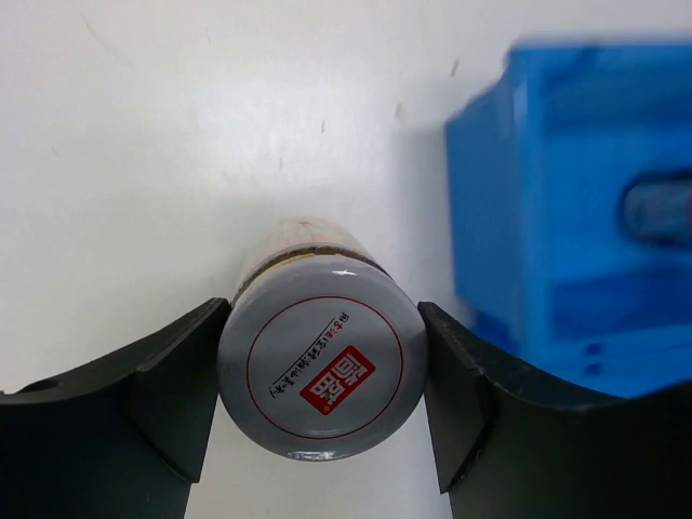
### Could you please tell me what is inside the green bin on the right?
The bin is blue, not green; a small cylindrical object is inside.

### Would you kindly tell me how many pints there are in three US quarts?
There are six US pints in three US quarts.

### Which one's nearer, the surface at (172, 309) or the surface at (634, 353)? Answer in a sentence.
The surface at (634, 353) is closer.

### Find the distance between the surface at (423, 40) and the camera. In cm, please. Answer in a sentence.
It's roughly 29 cm from the lens.

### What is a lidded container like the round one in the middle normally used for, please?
It is normally used for storing things such as food or drink and keeping them sealed.

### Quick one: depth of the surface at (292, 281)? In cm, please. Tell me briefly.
Somewhere near 11 cm.

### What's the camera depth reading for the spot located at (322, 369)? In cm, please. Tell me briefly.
12 cm or so.

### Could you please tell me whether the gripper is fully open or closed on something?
Closed on something

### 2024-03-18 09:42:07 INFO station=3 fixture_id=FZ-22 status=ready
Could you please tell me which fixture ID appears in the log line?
The fixture ID in the log line is FZ-22.

